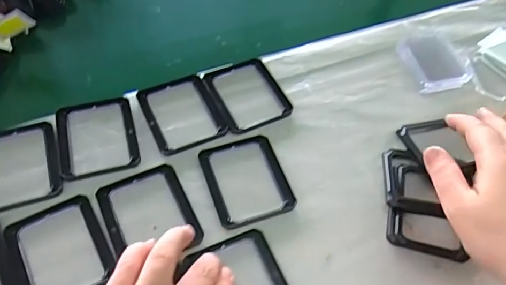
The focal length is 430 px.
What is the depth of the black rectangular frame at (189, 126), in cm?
41.3
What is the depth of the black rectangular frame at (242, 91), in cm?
43.0
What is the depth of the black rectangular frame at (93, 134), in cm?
38.7
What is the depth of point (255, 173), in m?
0.37
